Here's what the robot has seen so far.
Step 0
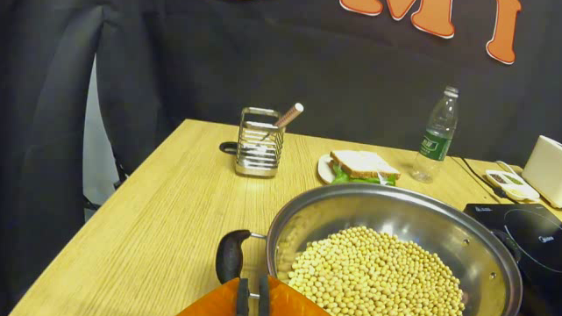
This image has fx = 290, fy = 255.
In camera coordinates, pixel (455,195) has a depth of 511 millimeters.
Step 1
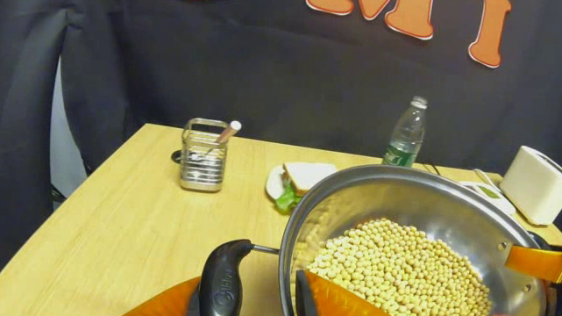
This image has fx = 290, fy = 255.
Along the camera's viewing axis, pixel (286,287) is 122 millimeters out.
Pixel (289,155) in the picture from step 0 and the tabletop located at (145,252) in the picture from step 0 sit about 369 millimeters from each other.
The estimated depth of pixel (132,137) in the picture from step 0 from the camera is 744 millimeters.
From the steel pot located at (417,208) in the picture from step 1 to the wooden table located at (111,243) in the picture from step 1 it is 357 millimeters.
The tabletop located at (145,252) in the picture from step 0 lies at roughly 266 millimeters from the camera.
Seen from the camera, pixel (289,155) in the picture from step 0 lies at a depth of 573 millimeters.
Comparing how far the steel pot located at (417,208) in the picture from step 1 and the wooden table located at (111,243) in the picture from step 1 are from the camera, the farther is the wooden table.
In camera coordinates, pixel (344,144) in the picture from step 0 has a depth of 700 millimeters.
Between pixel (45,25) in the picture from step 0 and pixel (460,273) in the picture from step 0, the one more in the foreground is pixel (460,273) in the picture from step 0.
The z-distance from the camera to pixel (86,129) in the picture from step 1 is 669 millimeters.
